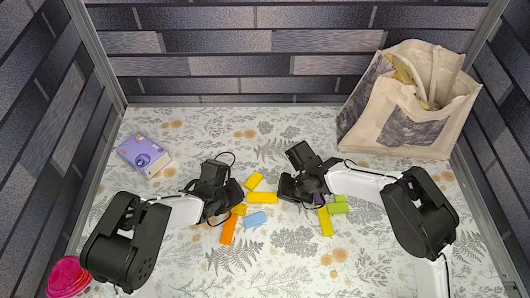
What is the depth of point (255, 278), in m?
0.850
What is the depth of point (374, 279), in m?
0.851
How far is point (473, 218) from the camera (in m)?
0.954
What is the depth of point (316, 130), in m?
1.162
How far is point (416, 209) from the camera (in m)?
0.547
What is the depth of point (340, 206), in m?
0.973
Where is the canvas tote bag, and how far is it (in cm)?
(406, 98), 88.9 cm
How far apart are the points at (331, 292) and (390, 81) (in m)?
0.567
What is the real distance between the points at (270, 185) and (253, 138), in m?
0.198
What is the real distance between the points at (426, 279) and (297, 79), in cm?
77.3
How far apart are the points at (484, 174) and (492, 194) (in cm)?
6.5
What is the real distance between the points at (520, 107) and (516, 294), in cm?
47.7
